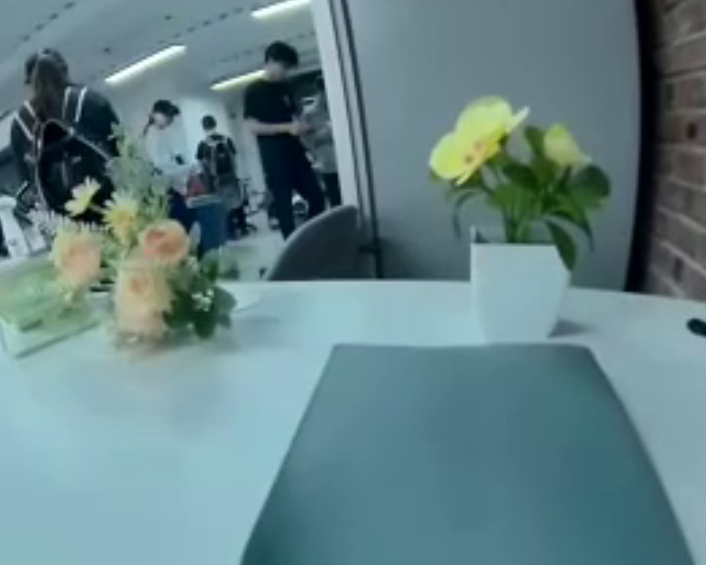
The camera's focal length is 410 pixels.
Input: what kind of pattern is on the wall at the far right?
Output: it has a brick pattern with rows of brownish bricks.
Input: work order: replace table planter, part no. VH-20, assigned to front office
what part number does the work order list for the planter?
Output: the part number listed is VH-20.
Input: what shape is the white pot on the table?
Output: it's an angular, boxy pot with flat sides.
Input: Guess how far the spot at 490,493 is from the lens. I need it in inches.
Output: approx. 5.5 inches
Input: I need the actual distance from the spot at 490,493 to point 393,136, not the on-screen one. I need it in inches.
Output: approx. 29.4 inches
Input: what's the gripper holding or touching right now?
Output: nothing that i can see
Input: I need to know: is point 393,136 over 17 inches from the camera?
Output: yes
